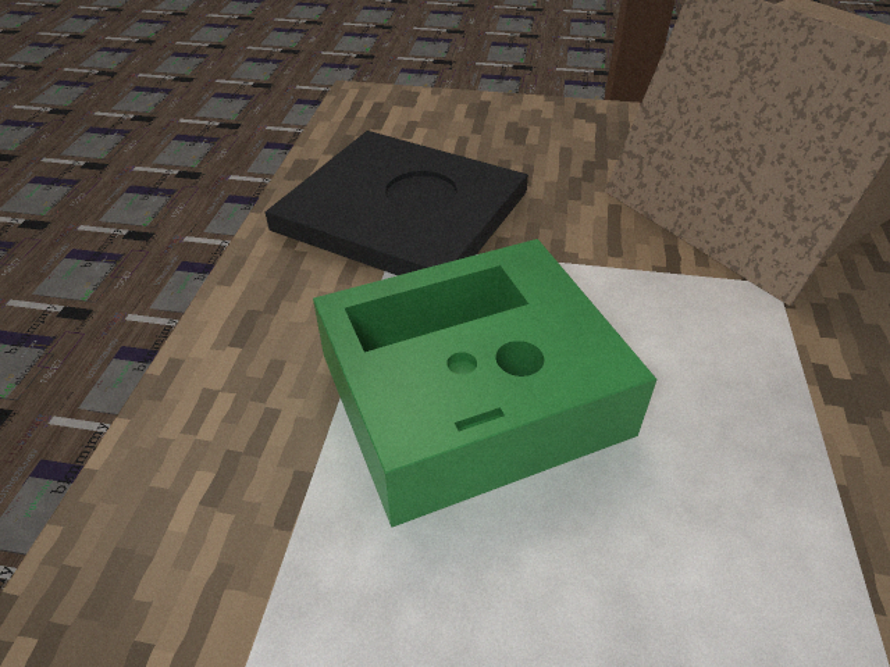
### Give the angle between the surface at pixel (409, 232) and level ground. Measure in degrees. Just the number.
0

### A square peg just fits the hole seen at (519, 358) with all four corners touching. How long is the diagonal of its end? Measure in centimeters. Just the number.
2.0

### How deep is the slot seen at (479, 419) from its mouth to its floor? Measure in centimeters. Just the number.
0.5

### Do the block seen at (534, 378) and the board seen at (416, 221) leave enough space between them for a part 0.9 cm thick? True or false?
True.

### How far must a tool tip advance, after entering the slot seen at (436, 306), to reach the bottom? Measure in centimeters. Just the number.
3.2

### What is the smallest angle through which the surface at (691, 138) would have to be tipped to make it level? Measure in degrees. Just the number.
71

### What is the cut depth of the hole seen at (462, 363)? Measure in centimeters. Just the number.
0.5

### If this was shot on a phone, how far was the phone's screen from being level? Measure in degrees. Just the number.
45

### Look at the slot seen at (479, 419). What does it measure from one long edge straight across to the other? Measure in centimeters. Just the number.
0.5

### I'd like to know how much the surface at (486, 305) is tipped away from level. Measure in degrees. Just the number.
90

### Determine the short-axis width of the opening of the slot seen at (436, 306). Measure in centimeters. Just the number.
3.0

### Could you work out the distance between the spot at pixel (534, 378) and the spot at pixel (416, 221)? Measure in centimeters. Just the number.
15.6

